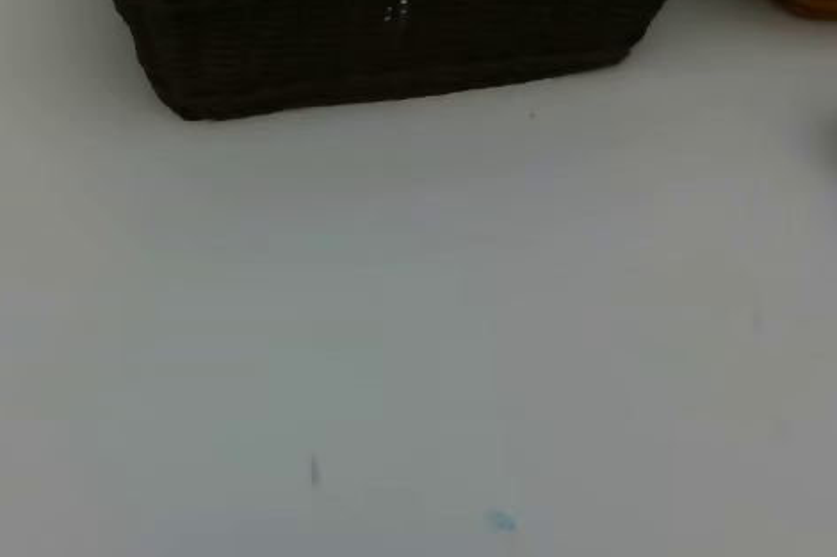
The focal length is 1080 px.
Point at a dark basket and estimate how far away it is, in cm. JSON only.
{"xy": [396, 34], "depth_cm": 49.9}
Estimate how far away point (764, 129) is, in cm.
53.1
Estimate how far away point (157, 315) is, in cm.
46.0
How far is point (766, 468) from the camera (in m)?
0.42
